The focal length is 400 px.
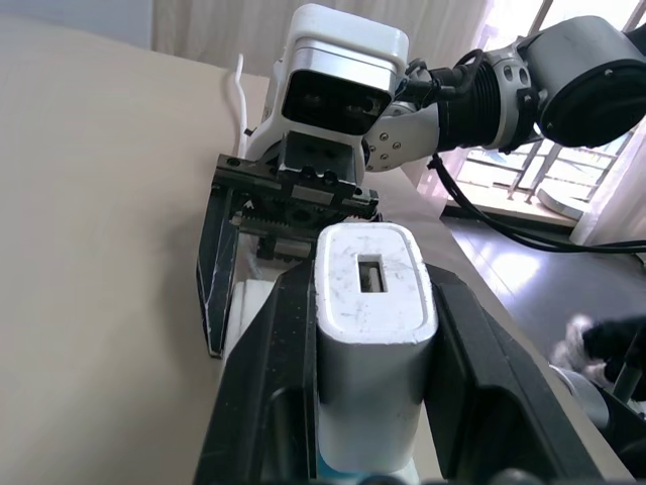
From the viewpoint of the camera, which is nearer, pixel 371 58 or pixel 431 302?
pixel 431 302

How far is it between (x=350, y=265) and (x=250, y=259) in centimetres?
13.6

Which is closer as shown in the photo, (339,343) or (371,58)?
(339,343)

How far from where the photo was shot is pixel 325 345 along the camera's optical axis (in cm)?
6.9

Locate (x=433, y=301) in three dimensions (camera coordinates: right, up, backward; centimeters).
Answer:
(2.0, -1.1, -7.4)

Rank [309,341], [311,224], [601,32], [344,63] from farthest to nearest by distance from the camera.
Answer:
[601,32] > [311,224] > [344,63] > [309,341]

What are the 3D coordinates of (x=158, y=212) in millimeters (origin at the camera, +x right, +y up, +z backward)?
(-100, 19, -243)

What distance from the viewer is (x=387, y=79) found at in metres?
0.143

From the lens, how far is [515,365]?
0.199 ft

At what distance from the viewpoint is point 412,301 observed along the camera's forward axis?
0.073m

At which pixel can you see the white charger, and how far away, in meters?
(372, 334), 0.067 meters

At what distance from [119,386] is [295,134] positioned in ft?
0.397

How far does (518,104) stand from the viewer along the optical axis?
0.250 m

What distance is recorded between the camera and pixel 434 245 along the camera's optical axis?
1.001 ft

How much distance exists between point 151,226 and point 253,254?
0.222 ft

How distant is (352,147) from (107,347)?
13.3 centimetres

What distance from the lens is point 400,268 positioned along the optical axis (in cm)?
7.9

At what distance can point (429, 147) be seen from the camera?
0.889 feet
